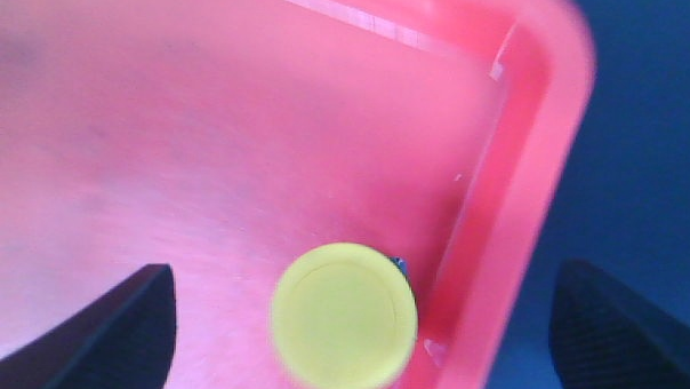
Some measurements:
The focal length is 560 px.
**What lateral offset separates the red tray from the gripper's fingertips?
A) right 0.050 meters B) left 0.050 meters**
B

**What lateral offset separates the yellow-capped button from the gripper's fingertips?**
Left 0.005 meters

**What's the remaining forward stroke to the red tray?
A) 0.074 meters B) 0.022 meters C) 0.137 meters D) 0.040 meters**
C

**How far should the fingers shift up or down, in the wrist frame, to be in line with the yellow-capped button?**
Down 0.015 meters

